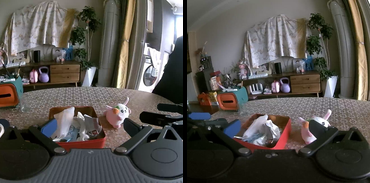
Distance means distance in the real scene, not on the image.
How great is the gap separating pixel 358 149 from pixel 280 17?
2.130 meters

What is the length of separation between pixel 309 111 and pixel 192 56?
3.477 meters

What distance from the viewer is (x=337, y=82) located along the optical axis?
172.5 cm

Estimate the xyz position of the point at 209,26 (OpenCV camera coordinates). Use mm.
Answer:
(-1913, -1860, 2026)

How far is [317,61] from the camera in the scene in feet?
5.607

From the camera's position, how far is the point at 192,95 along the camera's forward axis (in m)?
2.555

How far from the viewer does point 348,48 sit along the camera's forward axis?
4.164 ft

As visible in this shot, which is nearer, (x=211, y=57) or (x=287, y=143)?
(x=287, y=143)

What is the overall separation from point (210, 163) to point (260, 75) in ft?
6.775

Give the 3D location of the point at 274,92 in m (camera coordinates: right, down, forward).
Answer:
(-0.068, 0.022, 1.914)

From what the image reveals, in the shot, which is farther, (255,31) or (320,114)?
(255,31)

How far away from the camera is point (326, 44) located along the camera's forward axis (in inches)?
61.13

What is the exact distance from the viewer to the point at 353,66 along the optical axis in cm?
132.7

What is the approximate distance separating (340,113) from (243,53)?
2136 mm

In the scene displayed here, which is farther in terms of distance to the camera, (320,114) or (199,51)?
(199,51)

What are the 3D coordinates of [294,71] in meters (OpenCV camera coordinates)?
(0.299, -0.392, 1.998)

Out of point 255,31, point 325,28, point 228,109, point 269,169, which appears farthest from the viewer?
point 255,31

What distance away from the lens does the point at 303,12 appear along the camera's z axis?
1532mm

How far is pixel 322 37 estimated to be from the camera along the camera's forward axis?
150.7cm

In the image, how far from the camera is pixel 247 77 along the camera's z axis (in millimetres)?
2102

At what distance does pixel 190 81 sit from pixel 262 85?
2.425 meters

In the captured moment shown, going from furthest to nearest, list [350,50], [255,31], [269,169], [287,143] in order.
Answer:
[255,31], [350,50], [287,143], [269,169]

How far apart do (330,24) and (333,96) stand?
50.46 inches
